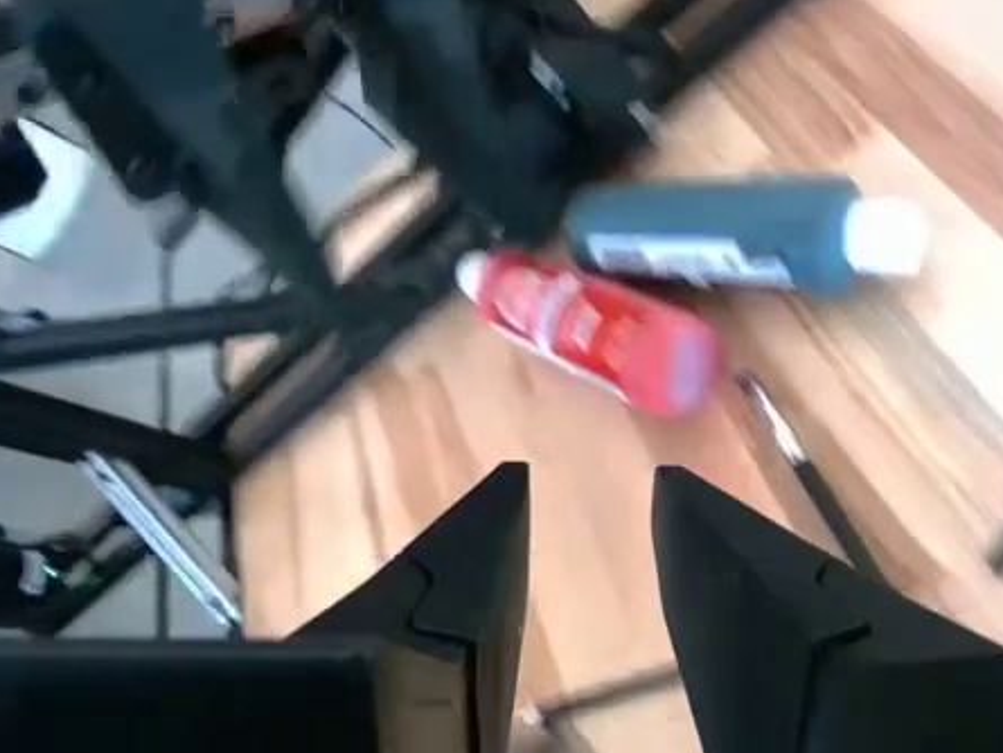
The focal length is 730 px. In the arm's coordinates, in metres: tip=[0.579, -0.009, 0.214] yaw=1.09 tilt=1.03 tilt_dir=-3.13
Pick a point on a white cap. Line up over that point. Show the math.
White cap: pixel (889, 237)
Where the gripper would land: (930, 652)
Offset right in the picture ~ 0.028 m, ignoring height (the point only appears left of the landing spot because of the viewpoint)
Offset up in the picture ~ 0.149 m
Picture right, in the arm's axes = (cos(yaw), sin(yaw)) = (cos(1.09), sin(1.09)) = (0.462, 0.887)
Picture up, in the arm's axes = (-sin(yaw), cos(yaw)) = (-0.887, 0.462)
Move = offset right * picture right + offset up * picture up = 0.028 * (0.462, 0.887) + 0.149 * (-0.887, 0.462) = (-0.119, 0.094) m
Goal = tip + move = (0.579, -0.009) + (-0.119, 0.094) = (0.460, 0.085) m
Length of the move = sqrt((-0.119)**2 + 0.094**2) = 0.152 m
Lined up already (within 0.02 m)? 0.152 >= 0.02, so no
